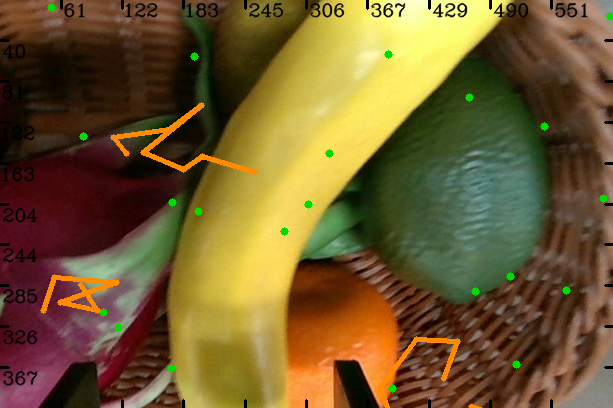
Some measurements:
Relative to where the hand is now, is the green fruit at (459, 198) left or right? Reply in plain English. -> It's right for the green fruit at (459, 198).
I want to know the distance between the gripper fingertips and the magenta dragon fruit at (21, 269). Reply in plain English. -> 2.9 inches in a straight line.
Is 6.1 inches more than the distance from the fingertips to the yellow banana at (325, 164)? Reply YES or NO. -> YES
